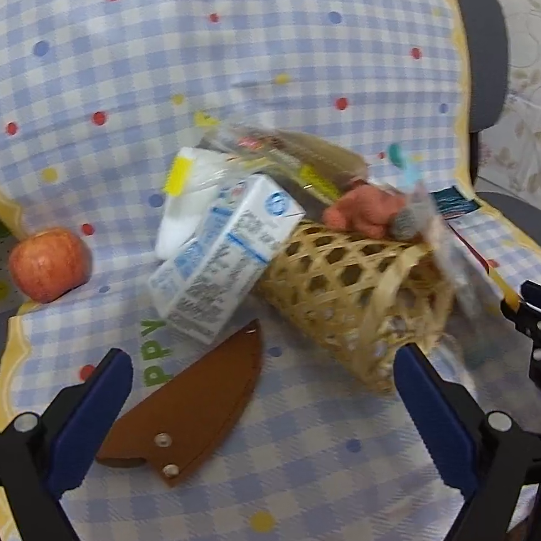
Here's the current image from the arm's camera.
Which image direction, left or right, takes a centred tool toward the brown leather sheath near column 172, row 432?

left

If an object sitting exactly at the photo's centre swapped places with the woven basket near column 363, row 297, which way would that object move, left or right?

right

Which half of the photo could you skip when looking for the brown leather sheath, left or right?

right

